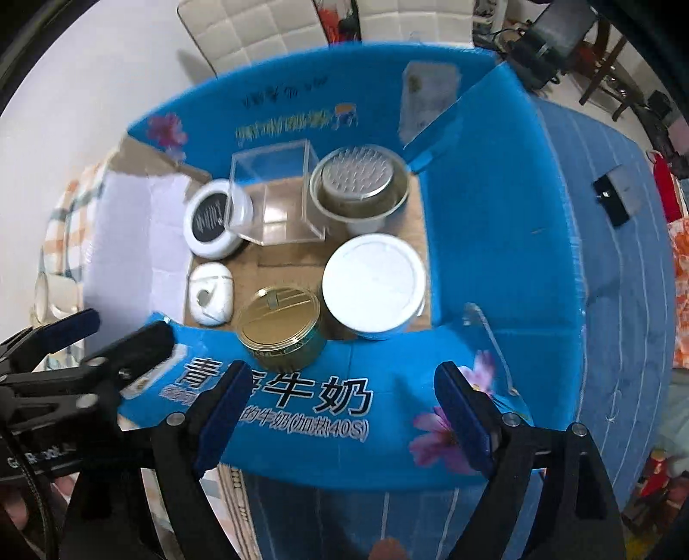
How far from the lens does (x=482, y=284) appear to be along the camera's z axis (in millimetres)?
161

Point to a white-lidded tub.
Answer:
[374,286]

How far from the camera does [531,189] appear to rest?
0.376ft

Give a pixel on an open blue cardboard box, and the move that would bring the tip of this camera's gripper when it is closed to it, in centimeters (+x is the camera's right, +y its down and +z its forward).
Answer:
(495, 258), offset (9.5, -5.9, 2.0)

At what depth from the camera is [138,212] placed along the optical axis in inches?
7.19

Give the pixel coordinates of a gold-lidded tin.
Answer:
(280, 327)

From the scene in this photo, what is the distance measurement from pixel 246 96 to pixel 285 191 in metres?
0.098

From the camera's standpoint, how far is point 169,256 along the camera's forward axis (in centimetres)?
21.2

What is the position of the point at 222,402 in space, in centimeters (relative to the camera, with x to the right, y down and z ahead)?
(-4.4, 3.9, 8.4)

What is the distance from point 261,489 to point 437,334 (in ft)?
0.740

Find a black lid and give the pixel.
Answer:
(213, 219)

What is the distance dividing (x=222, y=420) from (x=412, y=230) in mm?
187

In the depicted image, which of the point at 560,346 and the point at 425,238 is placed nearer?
the point at 560,346

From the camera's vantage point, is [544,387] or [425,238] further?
[425,238]

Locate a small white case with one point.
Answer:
(211,293)

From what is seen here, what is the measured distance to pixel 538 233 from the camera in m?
0.114

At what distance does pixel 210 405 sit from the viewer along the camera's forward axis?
0.079 m

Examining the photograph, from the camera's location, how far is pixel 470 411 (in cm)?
7.9

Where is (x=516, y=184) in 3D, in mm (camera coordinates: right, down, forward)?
(102, -64, 124)

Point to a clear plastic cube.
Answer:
(275, 194)

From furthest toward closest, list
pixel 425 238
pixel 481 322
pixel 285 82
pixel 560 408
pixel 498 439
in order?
pixel 425 238, pixel 481 322, pixel 285 82, pixel 560 408, pixel 498 439

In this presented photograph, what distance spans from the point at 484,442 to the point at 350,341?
0.454ft

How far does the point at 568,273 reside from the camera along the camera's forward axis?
9.8 cm
